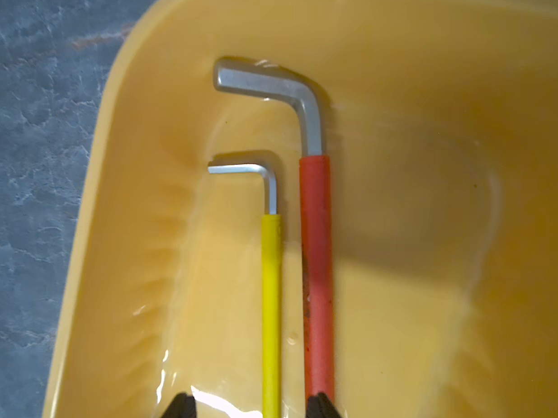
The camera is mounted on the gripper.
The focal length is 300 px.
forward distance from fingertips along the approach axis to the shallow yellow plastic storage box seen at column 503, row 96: 5 centimetres
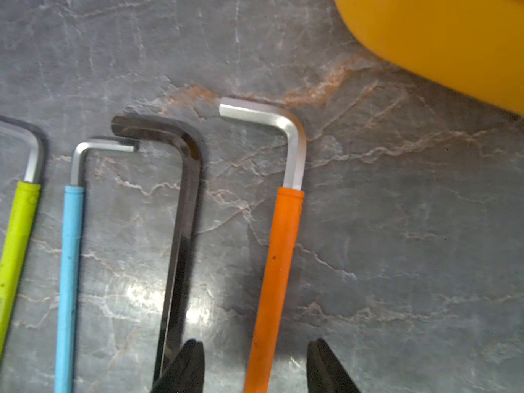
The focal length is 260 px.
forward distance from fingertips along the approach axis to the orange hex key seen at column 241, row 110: 6 centimetres
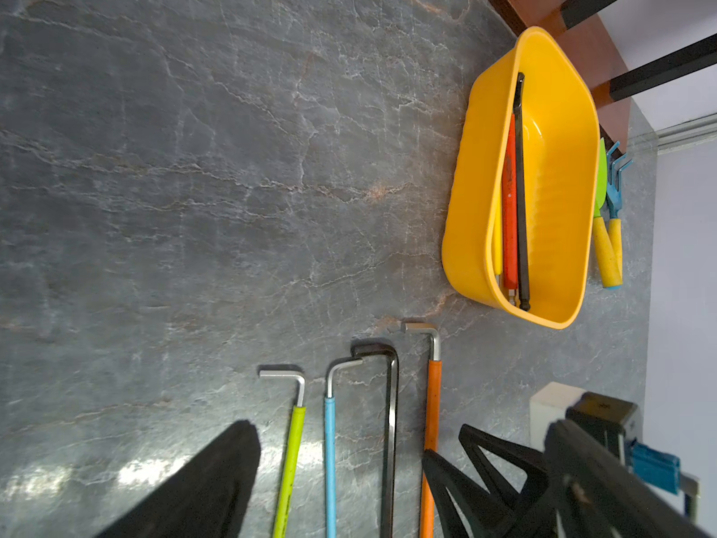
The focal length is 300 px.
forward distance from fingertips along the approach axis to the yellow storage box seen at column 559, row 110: 32 centimetres
